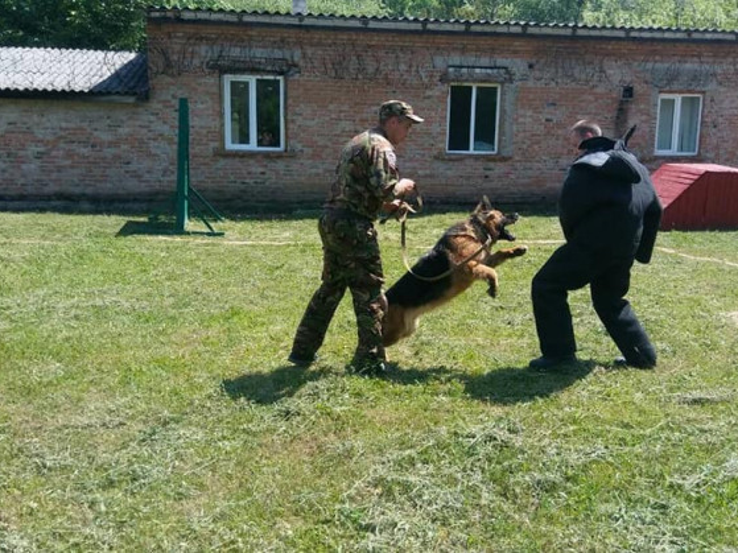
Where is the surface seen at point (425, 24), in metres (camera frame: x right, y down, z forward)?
(1.11, -4.94, 16.24)

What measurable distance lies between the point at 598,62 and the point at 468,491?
48.3ft

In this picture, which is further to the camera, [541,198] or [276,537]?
[541,198]

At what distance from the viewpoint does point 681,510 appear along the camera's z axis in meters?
3.88

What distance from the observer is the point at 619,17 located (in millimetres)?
41081

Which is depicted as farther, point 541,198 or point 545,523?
point 541,198

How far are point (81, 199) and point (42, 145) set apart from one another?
1219 mm

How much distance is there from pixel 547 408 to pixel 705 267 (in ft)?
19.9

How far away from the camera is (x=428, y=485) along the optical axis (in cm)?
414

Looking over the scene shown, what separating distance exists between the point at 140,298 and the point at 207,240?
415 cm

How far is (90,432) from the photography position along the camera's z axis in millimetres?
4854

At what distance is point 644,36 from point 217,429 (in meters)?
15.0

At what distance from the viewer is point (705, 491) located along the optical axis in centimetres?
403

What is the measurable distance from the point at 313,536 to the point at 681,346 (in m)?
4.01

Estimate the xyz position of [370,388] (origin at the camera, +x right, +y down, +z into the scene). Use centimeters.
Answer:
(1, 74, 552)

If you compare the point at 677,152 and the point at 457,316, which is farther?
the point at 677,152

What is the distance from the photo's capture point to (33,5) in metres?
27.4

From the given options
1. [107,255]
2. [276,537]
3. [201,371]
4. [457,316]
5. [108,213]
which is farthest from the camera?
[108,213]

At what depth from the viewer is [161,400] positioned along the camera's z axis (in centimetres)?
537

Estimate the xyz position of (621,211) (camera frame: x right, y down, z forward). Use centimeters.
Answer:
(171, -44, 556)

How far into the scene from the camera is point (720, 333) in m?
6.97

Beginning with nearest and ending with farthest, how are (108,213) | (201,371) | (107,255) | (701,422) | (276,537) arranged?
(276,537) → (701,422) → (201,371) → (107,255) → (108,213)

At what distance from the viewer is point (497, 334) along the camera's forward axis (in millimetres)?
7086
